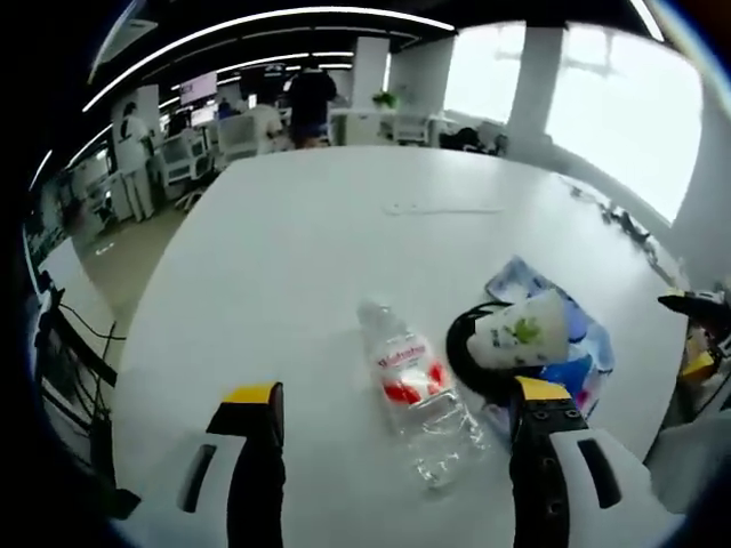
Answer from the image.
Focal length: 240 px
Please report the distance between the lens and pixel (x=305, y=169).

61.2cm

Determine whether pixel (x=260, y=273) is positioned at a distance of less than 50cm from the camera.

yes

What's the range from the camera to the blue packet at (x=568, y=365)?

19.9cm

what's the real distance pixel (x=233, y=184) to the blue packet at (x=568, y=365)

79.7cm

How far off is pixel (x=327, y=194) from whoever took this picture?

48.7cm

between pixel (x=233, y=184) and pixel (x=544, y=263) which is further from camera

pixel (x=233, y=184)

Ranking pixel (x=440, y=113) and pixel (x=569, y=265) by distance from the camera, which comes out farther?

pixel (x=440, y=113)

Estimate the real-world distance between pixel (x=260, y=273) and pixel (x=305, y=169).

44.6cm

